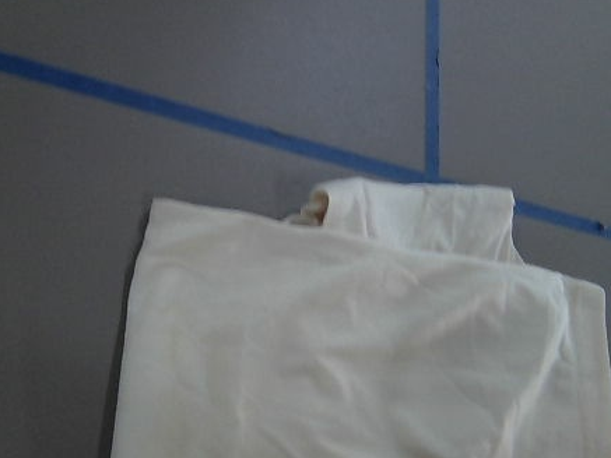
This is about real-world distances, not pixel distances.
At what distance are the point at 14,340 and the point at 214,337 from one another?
3.49 inches

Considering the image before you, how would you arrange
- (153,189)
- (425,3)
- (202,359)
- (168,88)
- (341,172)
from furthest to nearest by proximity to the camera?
(425,3)
(341,172)
(168,88)
(153,189)
(202,359)

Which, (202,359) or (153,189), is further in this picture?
(153,189)

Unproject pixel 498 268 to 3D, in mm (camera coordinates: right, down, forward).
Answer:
(110, 23, 377)

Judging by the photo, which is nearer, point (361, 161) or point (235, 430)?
point (235, 430)

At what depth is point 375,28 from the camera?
0.409m

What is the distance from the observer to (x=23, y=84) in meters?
0.308

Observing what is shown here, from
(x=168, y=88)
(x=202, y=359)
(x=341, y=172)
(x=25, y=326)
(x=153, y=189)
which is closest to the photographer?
(x=25, y=326)

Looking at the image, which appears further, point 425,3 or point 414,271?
point 425,3

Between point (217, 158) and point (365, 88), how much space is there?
0.108m

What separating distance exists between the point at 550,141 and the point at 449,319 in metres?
0.160

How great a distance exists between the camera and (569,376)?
0.380 metres

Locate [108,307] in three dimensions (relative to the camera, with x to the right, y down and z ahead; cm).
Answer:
(-9.0, 3.6, 29.2)

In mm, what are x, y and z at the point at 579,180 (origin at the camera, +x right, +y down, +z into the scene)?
(180, -31, 443)

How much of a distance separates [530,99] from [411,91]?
93 millimetres

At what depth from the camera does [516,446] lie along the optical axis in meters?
0.352

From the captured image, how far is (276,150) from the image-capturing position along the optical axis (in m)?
0.353

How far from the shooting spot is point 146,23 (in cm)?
34.5

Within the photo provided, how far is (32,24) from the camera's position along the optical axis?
31.9cm

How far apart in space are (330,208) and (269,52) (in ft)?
0.327

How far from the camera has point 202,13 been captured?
14.21 inches

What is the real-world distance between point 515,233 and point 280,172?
15.6cm

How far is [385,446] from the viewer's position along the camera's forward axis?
1.047ft
